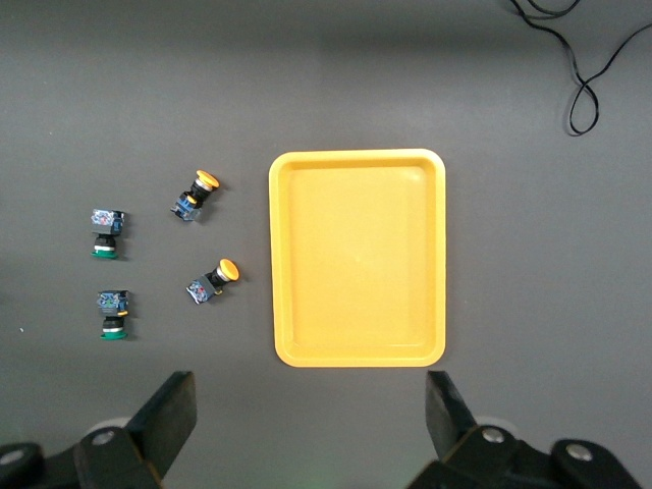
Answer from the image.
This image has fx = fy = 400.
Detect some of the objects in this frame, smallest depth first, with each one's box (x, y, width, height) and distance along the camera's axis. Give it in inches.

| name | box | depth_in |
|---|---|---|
| small motor with yellow cap | [170, 170, 49, 51] | 23.9 |
| small motor with yellow cap | [186, 259, 53, 46] | 24.5 |
| yellow tray | [269, 150, 177, 217] | 24.7 |
| small motor with green cap | [92, 209, 33, 51] | 24.7 |
| small motor with green cap | [97, 290, 31, 50] | 24.9 |

